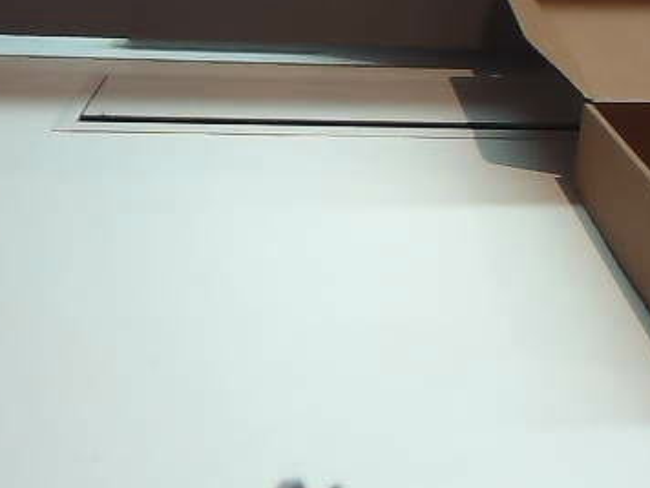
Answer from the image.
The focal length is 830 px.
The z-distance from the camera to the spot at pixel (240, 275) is 44.3cm.
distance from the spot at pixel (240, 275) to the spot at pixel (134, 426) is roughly 11.5cm
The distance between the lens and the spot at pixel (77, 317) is 41.3cm.
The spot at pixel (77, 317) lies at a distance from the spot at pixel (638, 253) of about 28.3cm.
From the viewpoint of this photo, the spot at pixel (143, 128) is 60.8cm away.
